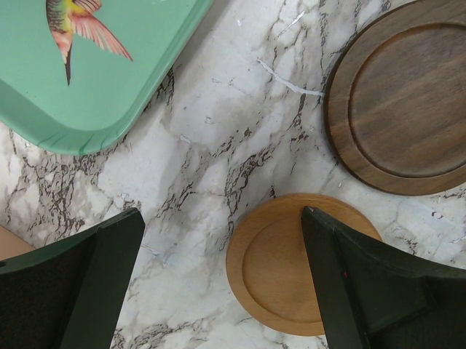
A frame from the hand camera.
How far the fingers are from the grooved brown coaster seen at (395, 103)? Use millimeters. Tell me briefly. The grooved brown coaster seen at (395, 103) is located 100mm from the end effector's fingertips.
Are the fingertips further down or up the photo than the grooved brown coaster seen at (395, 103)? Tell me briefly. The fingertips are further down in the photo.
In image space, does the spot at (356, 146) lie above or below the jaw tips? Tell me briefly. The spot at (356, 146) appears above the jaw tips in the photo.
